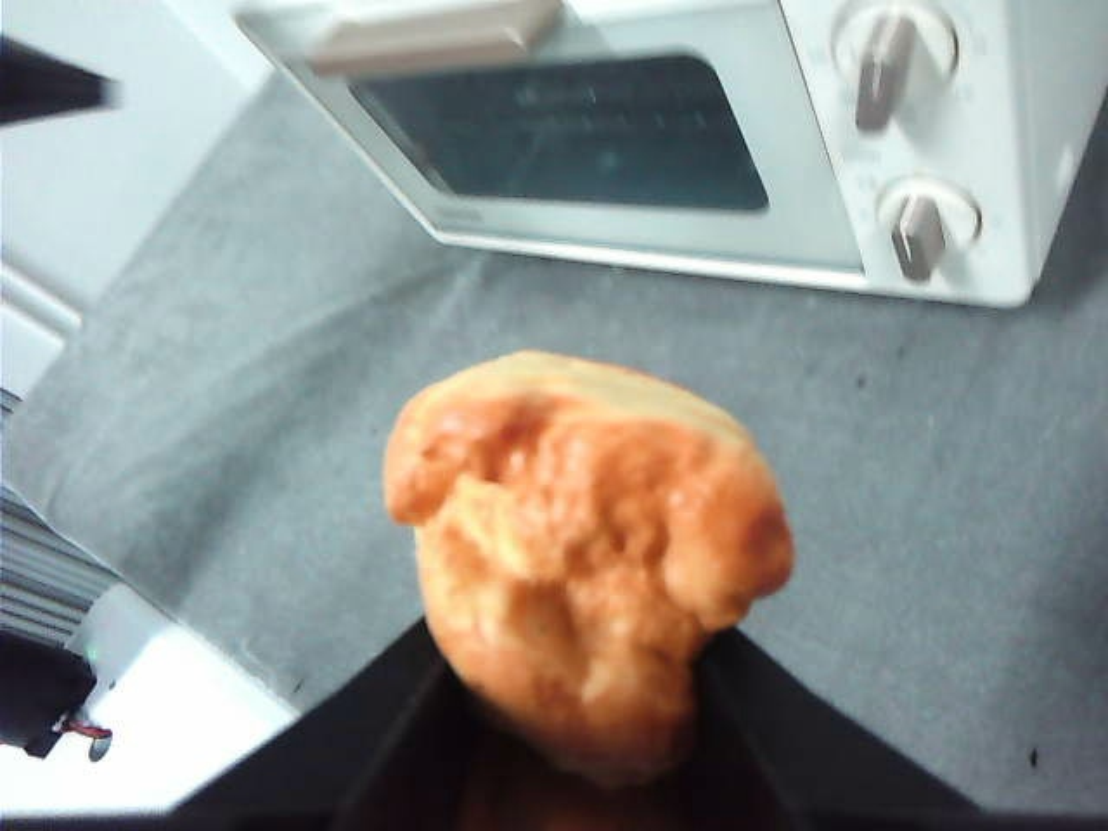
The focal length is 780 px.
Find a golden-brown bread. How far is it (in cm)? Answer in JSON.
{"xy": [580, 554], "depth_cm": 8.3}
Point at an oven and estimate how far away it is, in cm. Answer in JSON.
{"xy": [693, 141], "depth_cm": 32.9}
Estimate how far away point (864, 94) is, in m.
0.24
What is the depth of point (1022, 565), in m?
0.29
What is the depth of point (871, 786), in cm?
6.8
